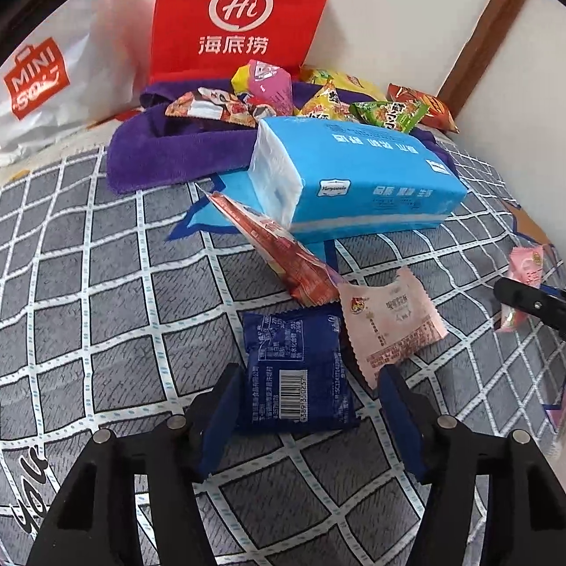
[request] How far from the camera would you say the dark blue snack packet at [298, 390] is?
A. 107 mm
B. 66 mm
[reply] A
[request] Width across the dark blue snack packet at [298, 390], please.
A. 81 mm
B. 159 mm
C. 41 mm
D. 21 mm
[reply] C
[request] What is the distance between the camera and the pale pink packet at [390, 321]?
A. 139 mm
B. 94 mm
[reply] A
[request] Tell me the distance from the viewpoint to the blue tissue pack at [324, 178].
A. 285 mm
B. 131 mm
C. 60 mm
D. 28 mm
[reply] B
